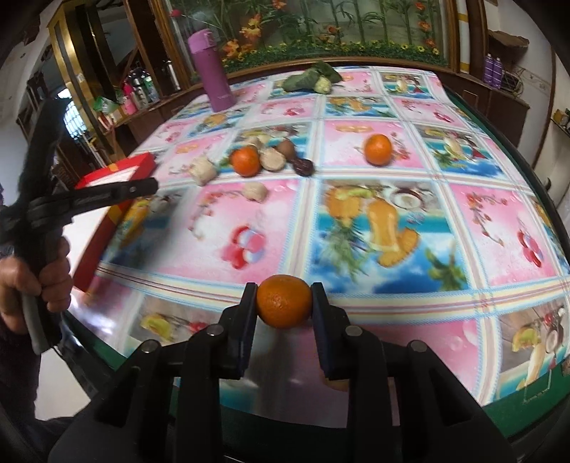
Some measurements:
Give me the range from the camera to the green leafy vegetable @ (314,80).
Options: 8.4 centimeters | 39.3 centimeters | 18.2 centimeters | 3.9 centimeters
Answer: 39.3 centimeters
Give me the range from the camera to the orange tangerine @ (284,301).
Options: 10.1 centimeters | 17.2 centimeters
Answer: 10.1 centimeters
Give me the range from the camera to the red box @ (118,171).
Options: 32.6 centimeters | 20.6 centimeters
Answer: 32.6 centimeters
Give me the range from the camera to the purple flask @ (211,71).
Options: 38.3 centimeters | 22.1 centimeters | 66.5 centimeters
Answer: 38.3 centimeters
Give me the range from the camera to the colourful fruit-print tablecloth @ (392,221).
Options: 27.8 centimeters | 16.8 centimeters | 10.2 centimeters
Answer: 16.8 centimeters
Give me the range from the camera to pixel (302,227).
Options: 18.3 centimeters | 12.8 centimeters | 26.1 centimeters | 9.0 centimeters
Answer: 18.3 centimeters
